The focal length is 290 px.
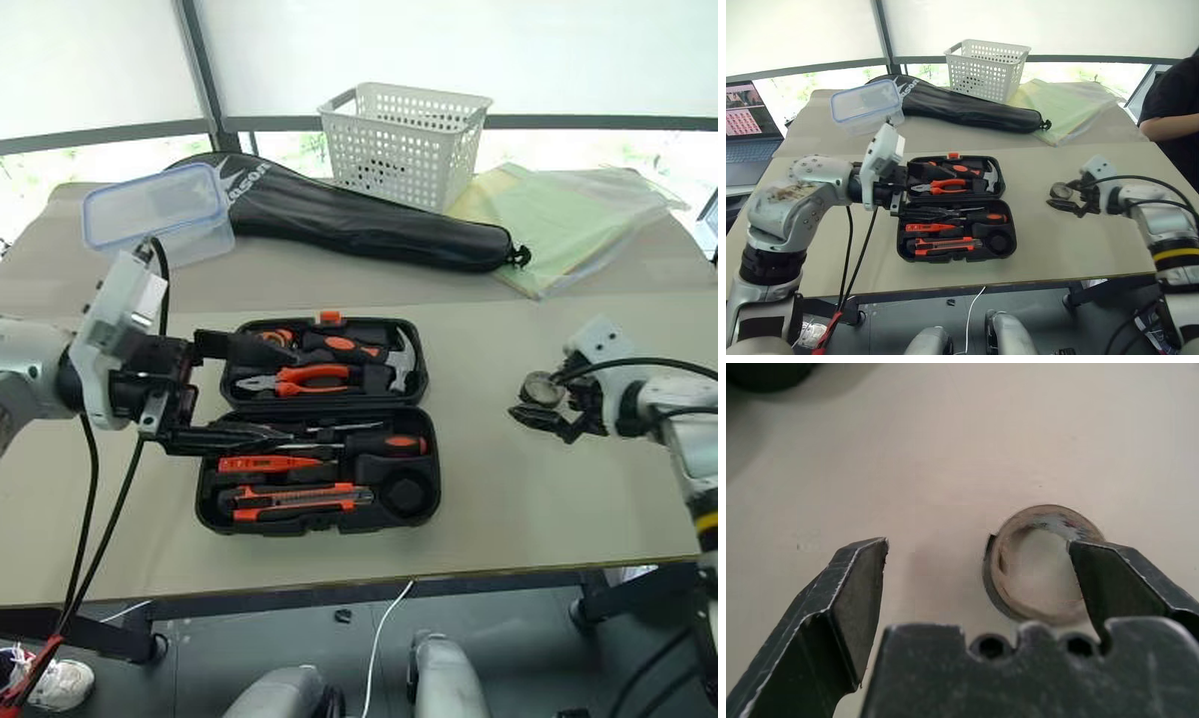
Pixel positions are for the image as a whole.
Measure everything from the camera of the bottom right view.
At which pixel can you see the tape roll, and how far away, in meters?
(1040,563), 0.127 meters

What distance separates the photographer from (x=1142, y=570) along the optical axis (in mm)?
69

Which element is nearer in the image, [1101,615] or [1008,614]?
[1101,615]

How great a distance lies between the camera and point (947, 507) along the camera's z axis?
5.43 inches

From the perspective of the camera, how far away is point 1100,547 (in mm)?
84

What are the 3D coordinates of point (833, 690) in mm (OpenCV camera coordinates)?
(-27, 32, 62)

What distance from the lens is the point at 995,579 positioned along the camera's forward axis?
0.371 feet

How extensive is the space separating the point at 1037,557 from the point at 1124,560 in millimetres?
56

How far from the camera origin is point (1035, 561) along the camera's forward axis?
12.8 centimetres

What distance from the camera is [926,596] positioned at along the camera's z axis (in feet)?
0.400

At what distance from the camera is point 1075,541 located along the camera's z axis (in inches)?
3.89

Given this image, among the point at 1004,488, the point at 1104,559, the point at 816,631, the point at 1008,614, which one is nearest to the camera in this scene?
the point at 816,631

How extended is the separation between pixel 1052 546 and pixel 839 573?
0.308 feet

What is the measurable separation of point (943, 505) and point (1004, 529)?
0.109 ft

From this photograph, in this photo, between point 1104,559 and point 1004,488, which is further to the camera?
point 1004,488

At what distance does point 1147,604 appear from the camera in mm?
65

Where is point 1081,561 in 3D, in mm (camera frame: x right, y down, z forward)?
(40, 7, 95)

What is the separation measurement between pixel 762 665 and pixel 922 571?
0.077 meters
